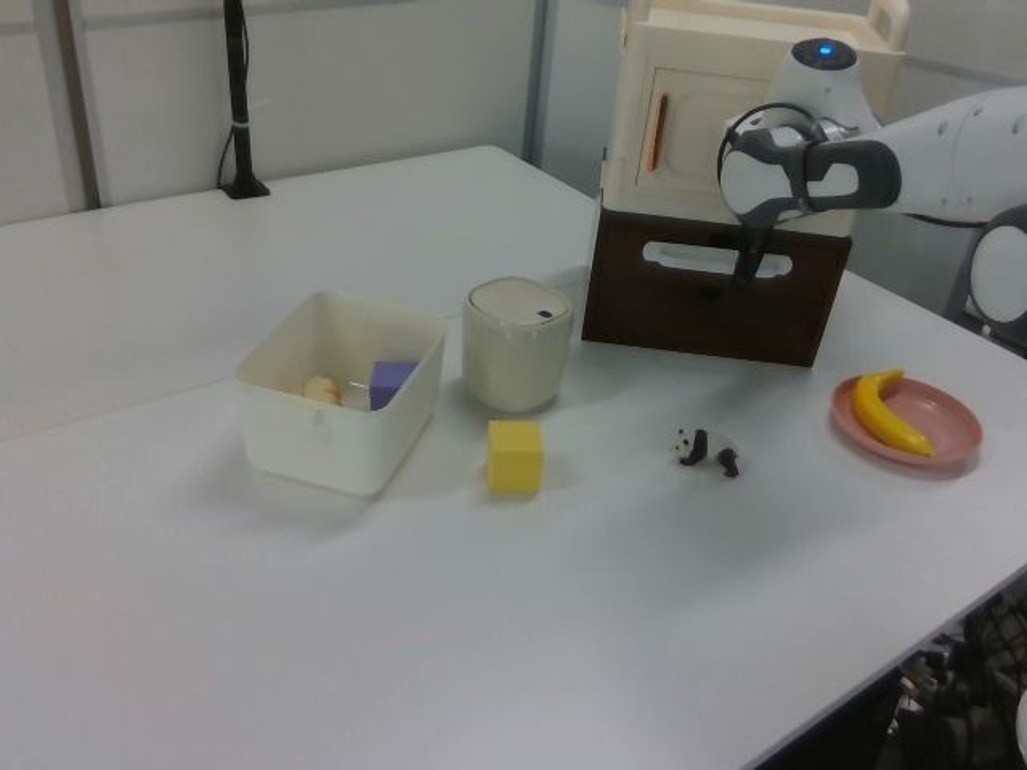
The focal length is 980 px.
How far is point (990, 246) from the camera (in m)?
0.691
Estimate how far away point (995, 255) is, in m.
0.682
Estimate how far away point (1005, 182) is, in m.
0.752
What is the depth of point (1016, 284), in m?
0.666
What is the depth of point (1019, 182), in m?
0.740
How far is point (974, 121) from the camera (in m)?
0.781
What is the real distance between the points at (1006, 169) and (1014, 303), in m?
0.136
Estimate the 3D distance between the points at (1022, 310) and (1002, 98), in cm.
20.7
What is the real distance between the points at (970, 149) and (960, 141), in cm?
1.5
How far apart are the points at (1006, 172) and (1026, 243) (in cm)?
11.1
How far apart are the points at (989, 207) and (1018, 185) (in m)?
0.044
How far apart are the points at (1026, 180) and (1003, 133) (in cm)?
4.2
